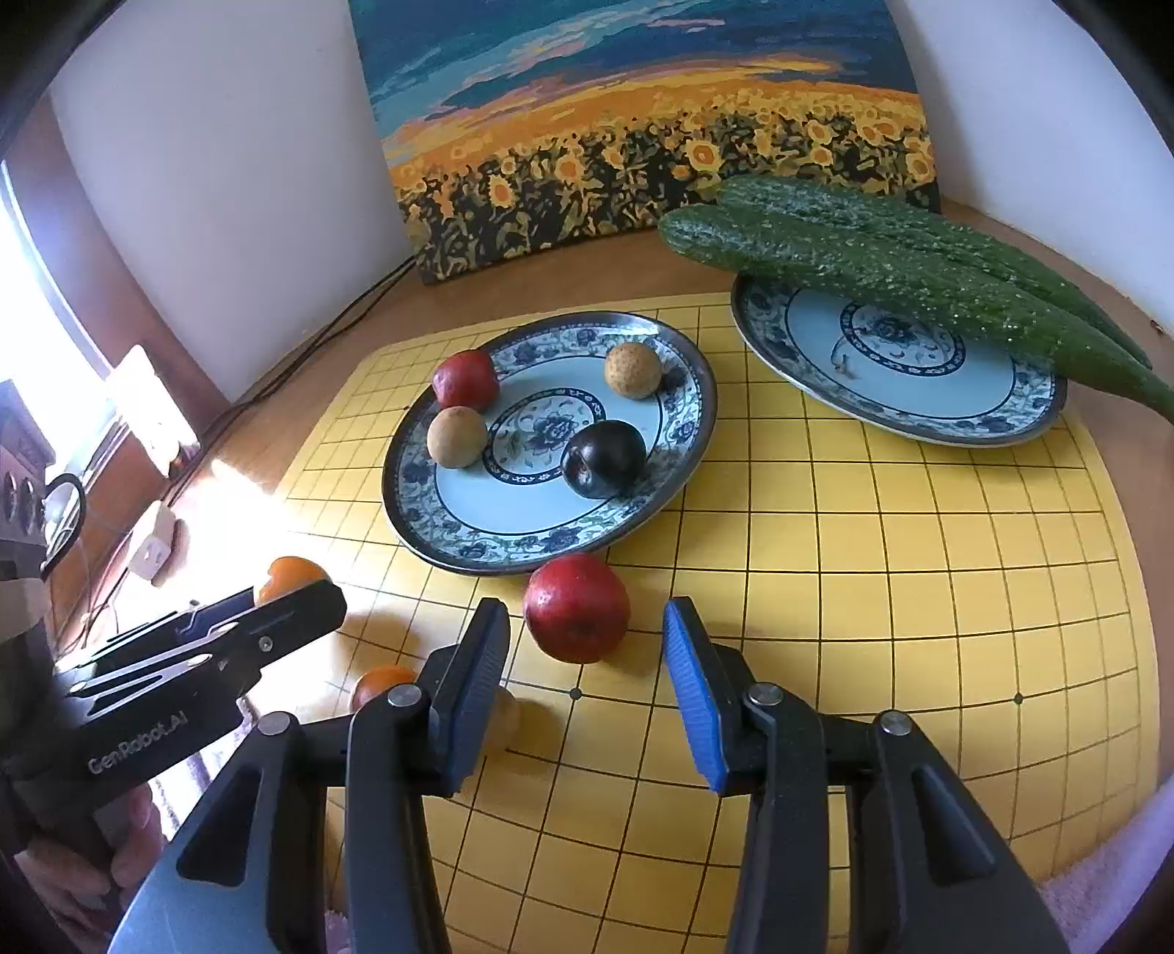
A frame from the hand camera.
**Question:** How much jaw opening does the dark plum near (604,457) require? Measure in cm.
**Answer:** 3.0 cm

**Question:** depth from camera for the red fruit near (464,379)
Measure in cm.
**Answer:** 19.4 cm

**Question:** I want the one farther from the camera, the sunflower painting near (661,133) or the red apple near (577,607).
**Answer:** the sunflower painting

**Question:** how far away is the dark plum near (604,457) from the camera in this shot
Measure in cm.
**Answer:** 14.3 cm

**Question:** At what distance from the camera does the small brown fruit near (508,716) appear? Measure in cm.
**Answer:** 11.1 cm

